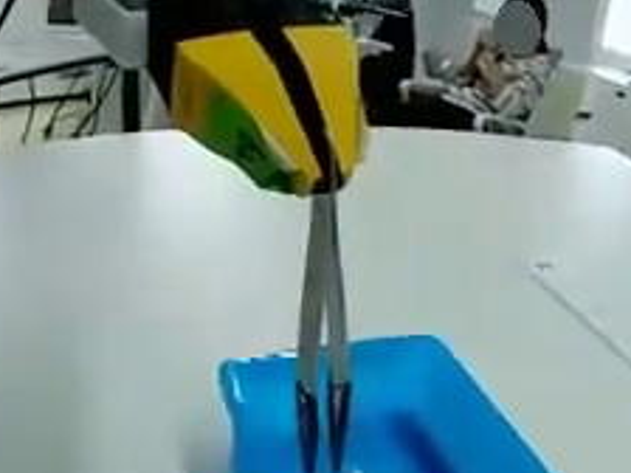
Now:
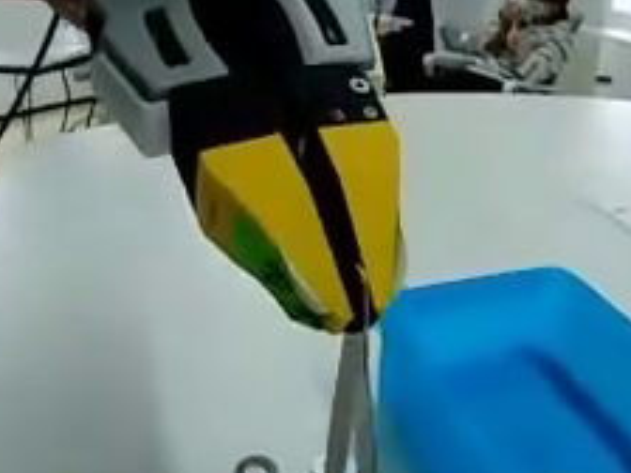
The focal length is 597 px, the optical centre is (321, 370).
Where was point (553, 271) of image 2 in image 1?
[423, 339]
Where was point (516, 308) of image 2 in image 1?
[383, 374]
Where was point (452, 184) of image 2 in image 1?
[373, 229]
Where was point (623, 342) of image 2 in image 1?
[482, 419]
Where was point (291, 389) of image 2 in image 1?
[155, 439]
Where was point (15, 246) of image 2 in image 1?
out of view
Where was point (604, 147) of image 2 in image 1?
[556, 196]
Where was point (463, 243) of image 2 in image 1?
[365, 295]
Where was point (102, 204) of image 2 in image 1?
[31, 228]
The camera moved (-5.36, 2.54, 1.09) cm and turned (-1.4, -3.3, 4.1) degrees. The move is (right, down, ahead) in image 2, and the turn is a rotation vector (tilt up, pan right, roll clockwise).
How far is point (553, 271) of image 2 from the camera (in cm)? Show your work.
In image 1: (423, 339)
Lens distortion: too large to triangulate
Estimated depth: about 30.5 cm
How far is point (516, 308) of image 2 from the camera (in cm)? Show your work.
In image 1: (383, 374)
Lens distortion: too large to triangulate
Estimated depth: about 31.1 cm
